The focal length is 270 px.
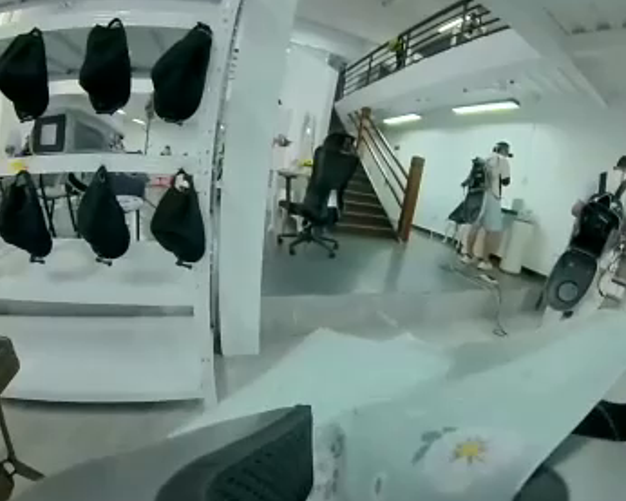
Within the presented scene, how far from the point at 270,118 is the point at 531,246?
365.7cm

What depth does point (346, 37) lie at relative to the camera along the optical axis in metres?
5.924

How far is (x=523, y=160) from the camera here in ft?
10.367

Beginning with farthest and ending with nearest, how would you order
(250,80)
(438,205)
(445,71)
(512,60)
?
(438,205), (445,71), (512,60), (250,80)

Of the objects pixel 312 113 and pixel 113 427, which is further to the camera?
pixel 312 113

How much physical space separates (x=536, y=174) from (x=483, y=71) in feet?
5.112

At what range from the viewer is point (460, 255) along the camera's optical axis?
3464 millimetres

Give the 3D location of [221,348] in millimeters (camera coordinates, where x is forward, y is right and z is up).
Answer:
(1451, -519, -534)

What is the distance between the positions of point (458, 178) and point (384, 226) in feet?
5.650

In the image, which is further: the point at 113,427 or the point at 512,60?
the point at 512,60

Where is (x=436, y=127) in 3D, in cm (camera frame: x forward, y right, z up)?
(480.5, 233.7, 245.2)

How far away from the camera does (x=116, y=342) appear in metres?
1.222

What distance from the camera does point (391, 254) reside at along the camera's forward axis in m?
3.080

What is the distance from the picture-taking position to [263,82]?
3.840 feet

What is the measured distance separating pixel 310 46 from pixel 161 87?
7.237 metres

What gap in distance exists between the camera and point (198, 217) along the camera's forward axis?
77.0cm

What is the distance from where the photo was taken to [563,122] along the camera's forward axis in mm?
2557

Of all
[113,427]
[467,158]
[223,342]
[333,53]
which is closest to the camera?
[113,427]

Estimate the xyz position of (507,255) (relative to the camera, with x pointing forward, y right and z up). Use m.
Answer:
(2.980, 2.469, -0.027)

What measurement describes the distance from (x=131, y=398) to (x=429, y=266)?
9.050 ft

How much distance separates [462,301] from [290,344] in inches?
61.59

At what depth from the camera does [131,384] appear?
992mm

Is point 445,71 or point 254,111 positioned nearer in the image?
point 254,111
